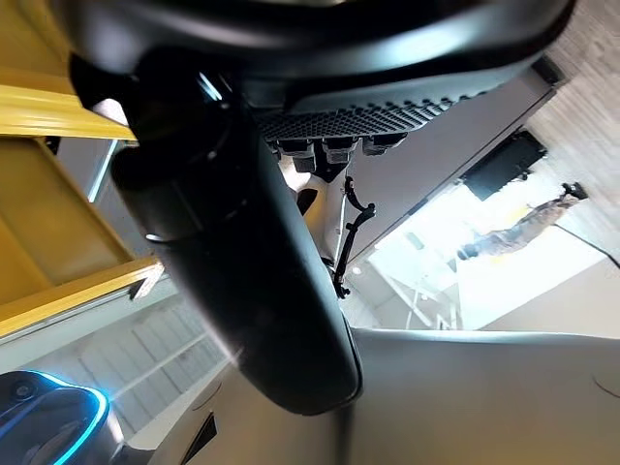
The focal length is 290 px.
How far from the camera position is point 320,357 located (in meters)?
0.063

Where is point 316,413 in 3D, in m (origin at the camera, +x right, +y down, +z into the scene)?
(0.002, 0.044, 0.076)

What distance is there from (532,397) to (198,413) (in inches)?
6.08

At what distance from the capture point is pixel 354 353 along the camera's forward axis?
7.5 centimetres

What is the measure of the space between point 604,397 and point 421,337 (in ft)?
0.203

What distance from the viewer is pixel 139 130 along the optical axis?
4.7 centimetres

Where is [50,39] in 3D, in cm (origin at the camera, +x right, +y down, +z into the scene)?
(-28.0, -22.1, 30.9)

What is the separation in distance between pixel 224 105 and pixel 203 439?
0.491 feet

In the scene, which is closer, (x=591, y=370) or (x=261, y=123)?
(x=261, y=123)

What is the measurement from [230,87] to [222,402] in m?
0.152

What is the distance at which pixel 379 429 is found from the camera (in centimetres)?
10.2

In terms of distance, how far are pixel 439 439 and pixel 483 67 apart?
104 millimetres

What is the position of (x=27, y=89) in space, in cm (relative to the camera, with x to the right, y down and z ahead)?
(-21.5, -11.7, 21.9)

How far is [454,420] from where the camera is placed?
3.83 inches

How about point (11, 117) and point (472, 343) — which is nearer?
point (472, 343)

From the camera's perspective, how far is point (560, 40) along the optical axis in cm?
123.8

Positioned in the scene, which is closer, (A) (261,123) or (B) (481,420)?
(A) (261,123)

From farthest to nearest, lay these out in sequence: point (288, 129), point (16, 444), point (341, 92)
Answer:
point (16, 444)
point (288, 129)
point (341, 92)

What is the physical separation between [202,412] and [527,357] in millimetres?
155

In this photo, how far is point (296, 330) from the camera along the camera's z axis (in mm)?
58

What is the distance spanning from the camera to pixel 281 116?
61mm

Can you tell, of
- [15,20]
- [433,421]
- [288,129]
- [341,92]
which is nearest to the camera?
[341,92]

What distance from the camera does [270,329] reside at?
5.8cm
